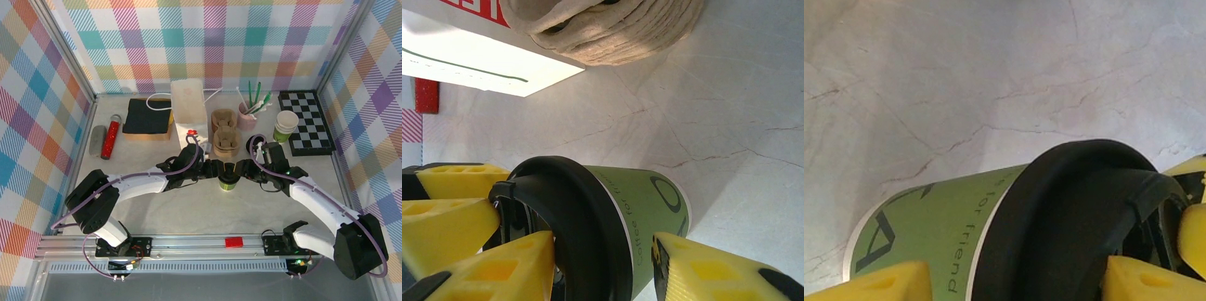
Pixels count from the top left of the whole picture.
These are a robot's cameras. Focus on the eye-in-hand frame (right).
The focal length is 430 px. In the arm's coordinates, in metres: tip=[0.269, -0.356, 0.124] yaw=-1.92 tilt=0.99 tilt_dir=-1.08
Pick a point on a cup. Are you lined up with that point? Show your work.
Cup: pixel (941, 229)
Going straight down, the gripper lands at: (993, 280)
Error right in the picture ≈ 0.007 m (measured parallel to the ground, though from here the point appears left of the landing spot)
Error up in the picture ≈ 0.011 m
Picture right, in the arm's axes = (cos(yaw), sin(yaw)) = (cos(-1.92), sin(-1.92)) = (-0.342, -0.940)
Picture up, in the arm's axes = (-sin(yaw), cos(yaw)) = (0.940, -0.342)
Move = error right * picture right + error up * picture up = 0.007 * (-0.342, -0.940) + 0.011 * (0.940, -0.342) = (0.008, -0.010) m
Goal = tip + move = (0.269, -0.356) + (0.008, -0.010) = (0.277, -0.366) m
Distance to move = sqrt(0.008^2 + (-0.010)^2) = 0.013 m
Lined up (within 0.02 m)? 0.013 < 0.02, so yes
